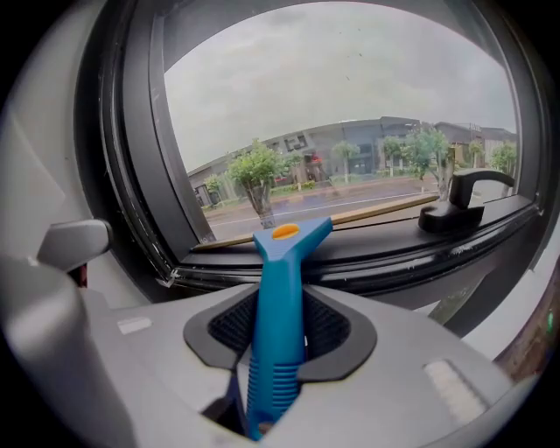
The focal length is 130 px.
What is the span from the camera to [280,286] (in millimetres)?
85

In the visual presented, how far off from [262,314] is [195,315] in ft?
0.143

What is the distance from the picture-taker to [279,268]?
3.71 inches

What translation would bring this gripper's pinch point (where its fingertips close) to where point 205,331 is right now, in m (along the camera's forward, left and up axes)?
(-0.069, 0.023, 0.011)

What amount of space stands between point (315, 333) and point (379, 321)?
0.050 m

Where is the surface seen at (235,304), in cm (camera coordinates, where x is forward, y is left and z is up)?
(6.5, 2.7, -4.7)

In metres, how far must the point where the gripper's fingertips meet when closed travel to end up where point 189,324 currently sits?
0.076

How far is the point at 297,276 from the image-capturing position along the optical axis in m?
0.093

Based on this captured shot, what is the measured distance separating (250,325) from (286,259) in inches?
2.14

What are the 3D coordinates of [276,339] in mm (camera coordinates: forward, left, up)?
(61, 4, -68)

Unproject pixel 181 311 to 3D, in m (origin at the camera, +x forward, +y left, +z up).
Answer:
(0.045, 0.047, -0.042)

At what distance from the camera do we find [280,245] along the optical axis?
112 mm

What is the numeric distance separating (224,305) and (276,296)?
3.5 centimetres

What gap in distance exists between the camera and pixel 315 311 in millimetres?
74

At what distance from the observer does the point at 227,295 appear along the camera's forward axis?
0.072 m

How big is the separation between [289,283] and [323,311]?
0.030 m

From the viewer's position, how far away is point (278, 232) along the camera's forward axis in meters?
0.126

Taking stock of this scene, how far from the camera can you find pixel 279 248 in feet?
0.355

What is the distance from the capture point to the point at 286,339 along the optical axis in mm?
62
